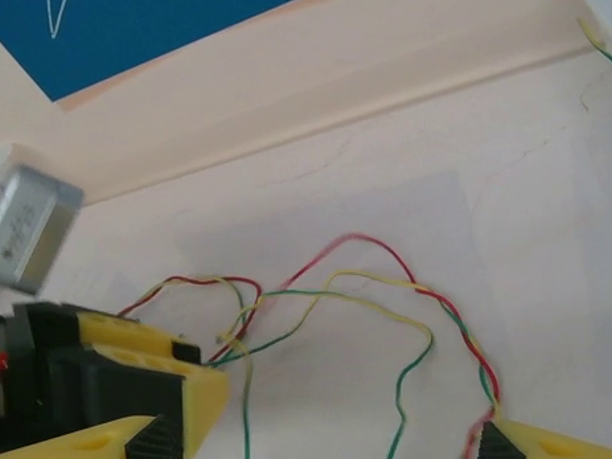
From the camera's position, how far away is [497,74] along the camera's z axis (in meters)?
0.516

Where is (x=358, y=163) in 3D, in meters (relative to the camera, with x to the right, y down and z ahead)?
(0.050, -0.062, 0.495)

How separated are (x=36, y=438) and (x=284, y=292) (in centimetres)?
25.3

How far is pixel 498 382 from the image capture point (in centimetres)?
28.8

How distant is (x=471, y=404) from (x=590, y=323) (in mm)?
82

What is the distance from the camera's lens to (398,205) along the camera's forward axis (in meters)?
0.430

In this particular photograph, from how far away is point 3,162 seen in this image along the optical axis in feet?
2.070

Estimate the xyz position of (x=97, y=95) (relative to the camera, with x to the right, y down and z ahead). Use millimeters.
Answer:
(-238, -152, 605)

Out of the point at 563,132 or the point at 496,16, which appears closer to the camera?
the point at 563,132

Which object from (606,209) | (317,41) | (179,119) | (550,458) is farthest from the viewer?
(179,119)

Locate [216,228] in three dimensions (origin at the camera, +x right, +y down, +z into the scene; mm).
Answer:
(-89, -1, 522)

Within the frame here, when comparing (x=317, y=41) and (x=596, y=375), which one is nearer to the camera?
(x=596, y=375)

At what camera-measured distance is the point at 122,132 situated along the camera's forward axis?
63.8 centimetres

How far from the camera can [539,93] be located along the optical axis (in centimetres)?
45.2

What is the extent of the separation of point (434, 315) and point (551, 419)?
98 mm

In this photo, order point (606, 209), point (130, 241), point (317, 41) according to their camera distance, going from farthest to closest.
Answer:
point (130, 241) > point (317, 41) > point (606, 209)

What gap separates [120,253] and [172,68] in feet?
0.678

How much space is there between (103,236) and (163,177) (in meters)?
0.110

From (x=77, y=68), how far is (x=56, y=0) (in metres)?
0.072

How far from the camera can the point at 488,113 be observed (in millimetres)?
464

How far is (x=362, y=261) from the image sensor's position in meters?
0.402

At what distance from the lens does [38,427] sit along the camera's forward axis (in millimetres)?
176

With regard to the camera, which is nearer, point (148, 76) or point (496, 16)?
point (496, 16)
